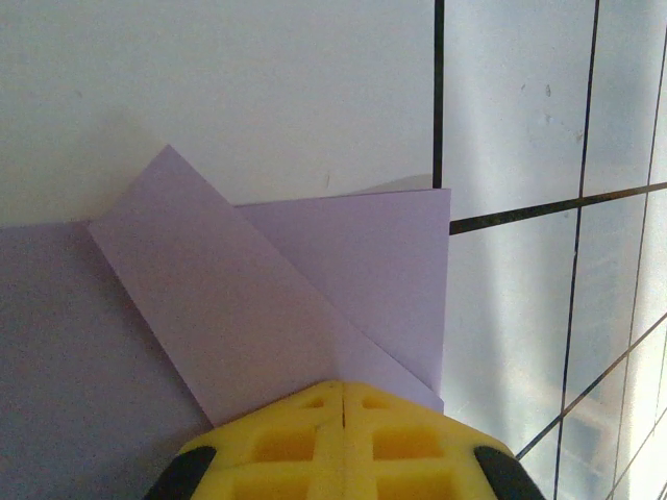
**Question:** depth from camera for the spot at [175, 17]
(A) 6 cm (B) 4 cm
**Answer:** (A) 6 cm

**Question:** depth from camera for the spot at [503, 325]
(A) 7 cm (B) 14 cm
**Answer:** (B) 14 cm

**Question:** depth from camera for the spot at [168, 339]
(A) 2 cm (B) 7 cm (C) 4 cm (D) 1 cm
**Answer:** (B) 7 cm

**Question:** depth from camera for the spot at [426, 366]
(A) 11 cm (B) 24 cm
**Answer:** (A) 11 cm

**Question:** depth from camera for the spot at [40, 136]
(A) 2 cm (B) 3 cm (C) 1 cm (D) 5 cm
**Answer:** (D) 5 cm

